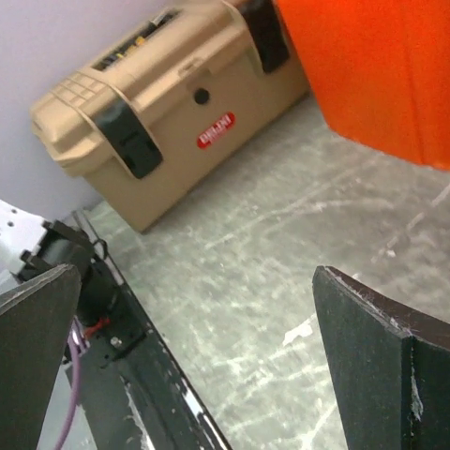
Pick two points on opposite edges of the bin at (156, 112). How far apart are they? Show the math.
Actual size ≈ 25.6 cm
Edges: (126, 38), (227, 156)
Size in the image = √((227 − 126)² + (156 − 38)²) = 155 px
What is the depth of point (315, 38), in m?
0.491
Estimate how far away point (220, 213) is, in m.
0.612
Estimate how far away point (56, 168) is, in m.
0.772
